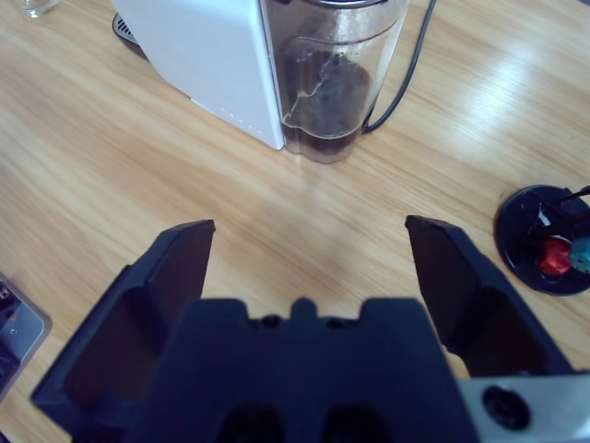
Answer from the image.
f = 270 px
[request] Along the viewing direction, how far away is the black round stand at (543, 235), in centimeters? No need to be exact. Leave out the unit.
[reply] 25
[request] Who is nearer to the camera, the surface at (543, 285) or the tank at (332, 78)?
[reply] tank at (332, 78)
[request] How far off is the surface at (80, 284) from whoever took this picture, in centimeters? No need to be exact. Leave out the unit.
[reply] 27
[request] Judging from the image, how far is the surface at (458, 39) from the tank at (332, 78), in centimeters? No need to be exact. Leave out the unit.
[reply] 26
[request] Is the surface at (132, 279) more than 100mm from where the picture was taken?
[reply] no
